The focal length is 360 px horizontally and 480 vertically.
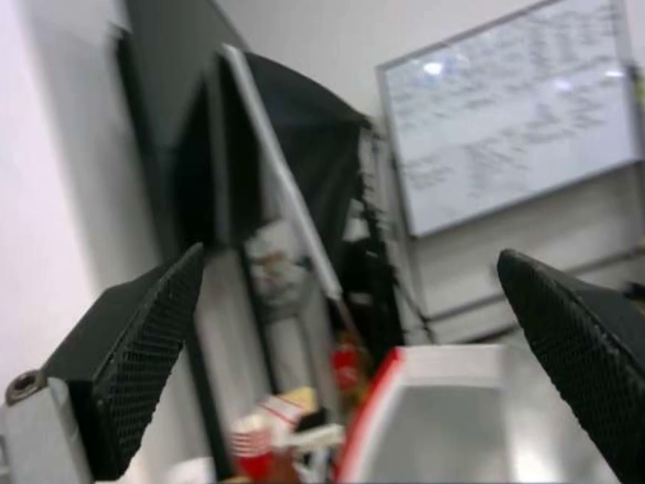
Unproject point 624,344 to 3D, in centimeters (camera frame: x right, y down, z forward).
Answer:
(6.3, 1.6, 7.3)

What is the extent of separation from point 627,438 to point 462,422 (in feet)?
1.14

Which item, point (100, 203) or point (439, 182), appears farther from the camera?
point (439, 182)

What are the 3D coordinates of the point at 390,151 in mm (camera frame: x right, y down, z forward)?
(456, -454, 2385)

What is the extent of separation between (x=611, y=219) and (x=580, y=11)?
1.13 metres

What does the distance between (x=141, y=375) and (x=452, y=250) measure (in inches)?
109.33

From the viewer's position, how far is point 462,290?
8.856 feet

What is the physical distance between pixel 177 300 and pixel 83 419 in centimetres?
3.4

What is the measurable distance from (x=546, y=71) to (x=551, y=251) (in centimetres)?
98.2

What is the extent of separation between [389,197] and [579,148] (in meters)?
1.25

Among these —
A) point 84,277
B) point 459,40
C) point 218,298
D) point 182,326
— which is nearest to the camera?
point 182,326

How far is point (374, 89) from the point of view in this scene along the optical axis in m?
2.33

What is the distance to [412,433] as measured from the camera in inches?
15.38

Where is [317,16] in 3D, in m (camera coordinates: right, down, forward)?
(-0.031, -1.102, 2.299)

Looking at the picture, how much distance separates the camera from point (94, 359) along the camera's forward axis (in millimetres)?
70

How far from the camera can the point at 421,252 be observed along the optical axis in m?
2.67

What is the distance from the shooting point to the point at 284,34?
2334mm

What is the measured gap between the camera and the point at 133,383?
0.253 feet

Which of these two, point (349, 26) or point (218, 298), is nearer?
point (218, 298)

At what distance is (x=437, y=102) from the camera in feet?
7.55

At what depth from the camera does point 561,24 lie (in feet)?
7.22

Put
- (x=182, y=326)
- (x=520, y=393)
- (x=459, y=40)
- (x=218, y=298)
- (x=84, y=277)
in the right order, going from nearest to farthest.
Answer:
1. (x=182, y=326)
2. (x=520, y=393)
3. (x=84, y=277)
4. (x=218, y=298)
5. (x=459, y=40)

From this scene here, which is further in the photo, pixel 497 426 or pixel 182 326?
pixel 497 426
